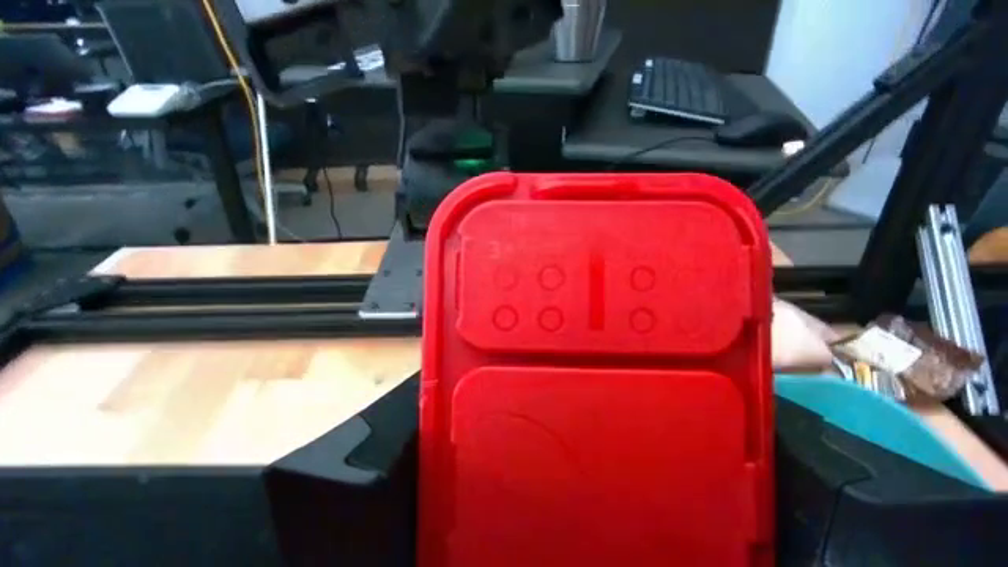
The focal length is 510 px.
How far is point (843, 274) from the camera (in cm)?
47.7
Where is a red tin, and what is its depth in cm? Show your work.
Position in the image: (596, 355)
Opposite edges: (422, 369), (772, 369)
Span in pixels = 772 - 422 = 350 px
True span: about 4.5 cm
Depth = focal length * true span / span in pixels = 510 * 4.5 / 350 = 6.6 cm
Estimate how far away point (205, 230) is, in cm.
271.7
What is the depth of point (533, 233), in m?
0.068
